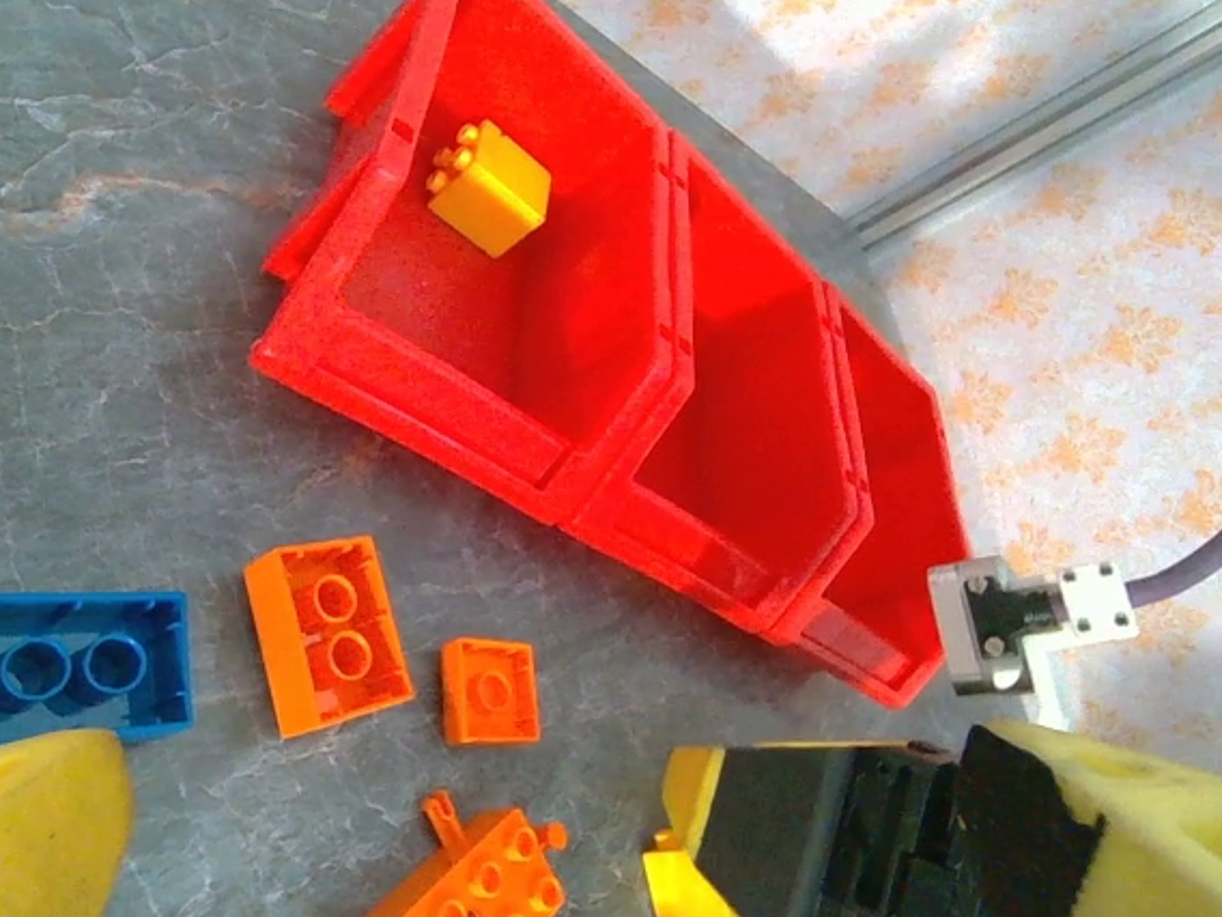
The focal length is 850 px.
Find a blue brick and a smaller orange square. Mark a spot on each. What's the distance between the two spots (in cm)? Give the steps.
Blue brick: pixel (59, 672), depth ≈ 17.9 cm
Smaller orange square: pixel (491, 692), depth ≈ 27.4 cm
Offset across the image ≈ 9.3 cm
Depth offset = 27.4 − 17.9 = 9.5 cm
Straight-line distance = √(offset across the image² + depth offset²) = √(9.3² + 9.5²) = 13.3 cm
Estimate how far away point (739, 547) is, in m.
0.34
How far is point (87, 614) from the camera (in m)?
0.19
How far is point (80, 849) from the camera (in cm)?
8.8
